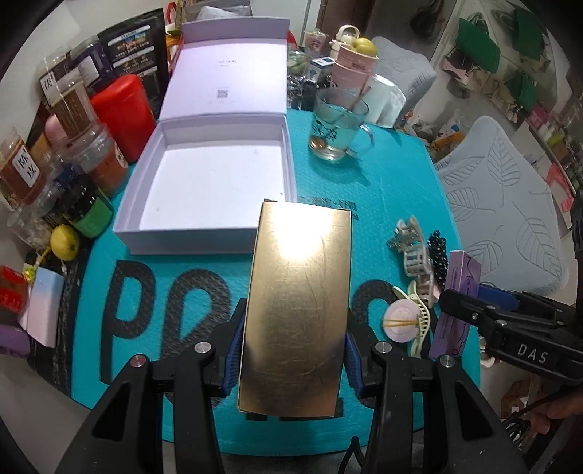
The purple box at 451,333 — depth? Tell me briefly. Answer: About 134 millimetres from the camera.
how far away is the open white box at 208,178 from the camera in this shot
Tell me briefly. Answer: Its depth is about 313 millimetres.
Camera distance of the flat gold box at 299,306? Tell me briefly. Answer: Close to 93 millimetres.
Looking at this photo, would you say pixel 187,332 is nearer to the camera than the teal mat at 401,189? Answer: yes
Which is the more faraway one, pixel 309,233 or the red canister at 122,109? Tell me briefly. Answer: That's the red canister at 122,109.
